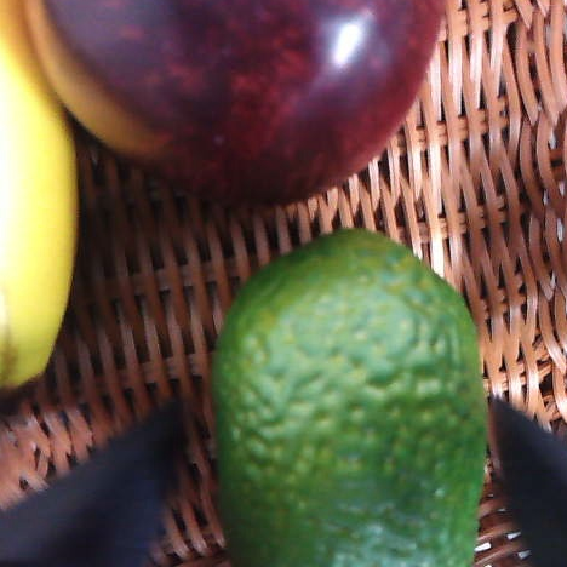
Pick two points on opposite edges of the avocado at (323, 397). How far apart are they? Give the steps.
Real size ~ 4.8 cm
Opposite edges: (213, 397), (486, 397)
Size in pixels = 486 - 213 = 273 px
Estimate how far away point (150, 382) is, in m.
0.138
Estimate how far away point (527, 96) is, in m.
0.133
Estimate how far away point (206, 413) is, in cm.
14.1
